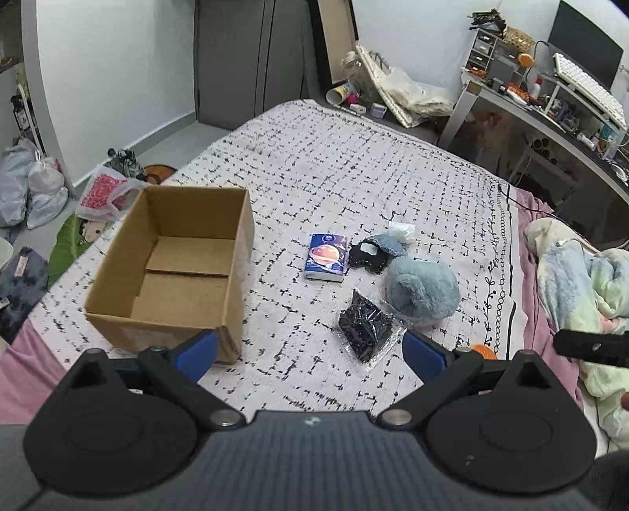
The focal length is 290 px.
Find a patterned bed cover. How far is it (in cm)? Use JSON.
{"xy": [317, 169], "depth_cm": 55.5}
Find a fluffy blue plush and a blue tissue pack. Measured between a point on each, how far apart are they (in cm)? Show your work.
Fluffy blue plush: at (422, 290), depth ≈ 31.4 cm
Blue tissue pack: at (326, 261), depth ≈ 39.9 cm
Difference across the image ≈ 11.0 cm
Depth difference = 39.9 - 31.4 = 8.5 cm
Straight-line distance = sqrt(difference across the image^2 + depth difference^2) = sqrt(11.0^2 + 8.5^2) = 13.9 cm
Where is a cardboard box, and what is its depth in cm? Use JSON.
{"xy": [171, 275], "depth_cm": 37.5}
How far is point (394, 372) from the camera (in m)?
0.322
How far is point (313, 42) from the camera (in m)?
0.779
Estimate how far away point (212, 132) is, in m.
1.558
